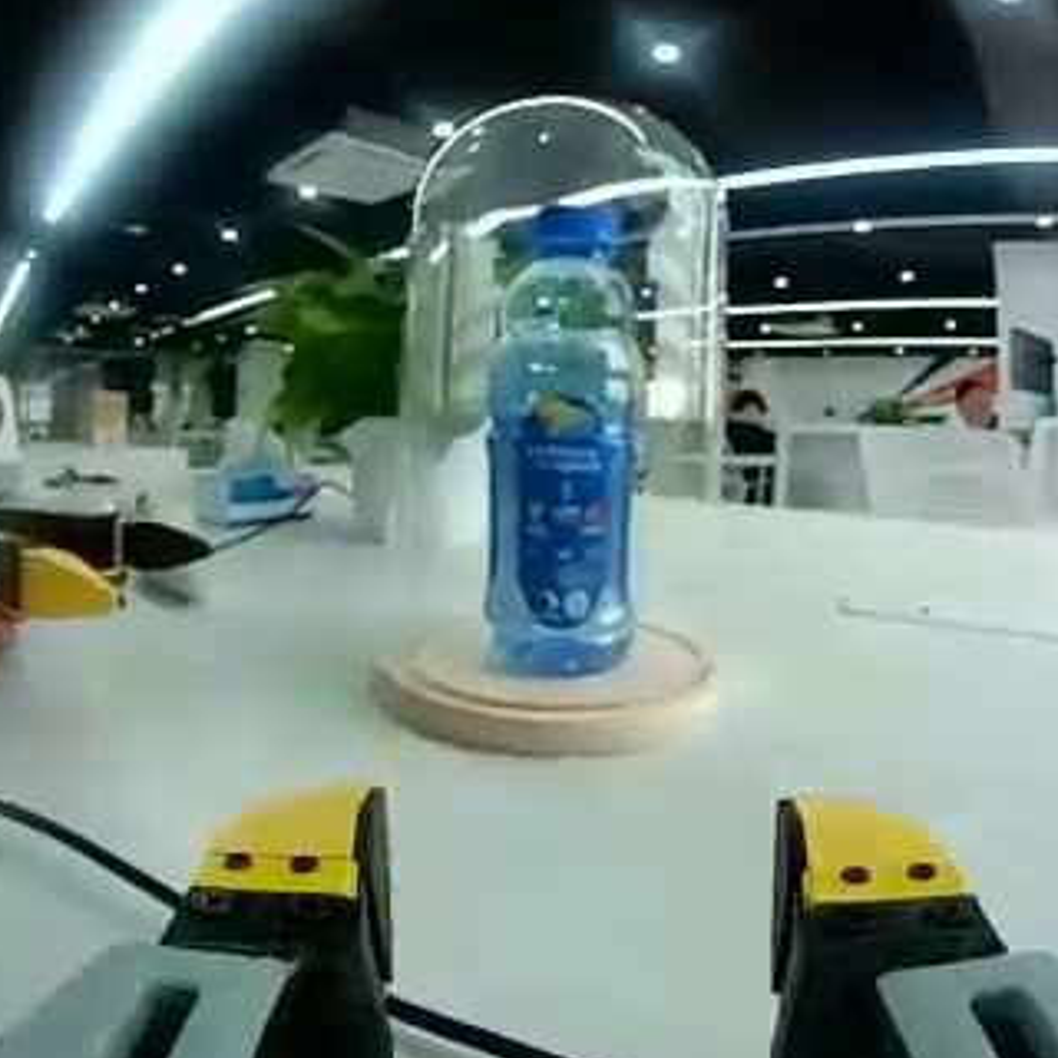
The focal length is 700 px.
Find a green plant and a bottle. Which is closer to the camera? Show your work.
Green plant: at (335, 312), depth ≈ 54.6 cm
Bottle: at (563, 395), depth ≈ 28.5 cm
Depths: 28.5 < 54.6
Closer to the camera: bottle
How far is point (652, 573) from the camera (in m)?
0.618
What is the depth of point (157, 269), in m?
4.598
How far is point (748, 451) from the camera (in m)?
4.195
